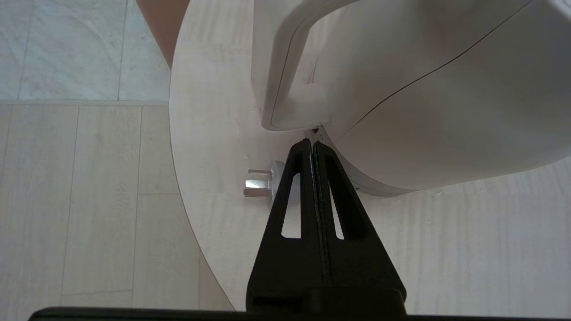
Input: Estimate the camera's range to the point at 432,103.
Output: 11.8 cm.
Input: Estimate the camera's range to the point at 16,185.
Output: 90.4 cm.
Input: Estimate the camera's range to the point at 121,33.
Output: 104.5 cm.
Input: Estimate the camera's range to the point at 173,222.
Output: 94.9 cm.
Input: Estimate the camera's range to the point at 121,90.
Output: 100.3 cm.
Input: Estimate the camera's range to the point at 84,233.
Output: 90.9 cm.
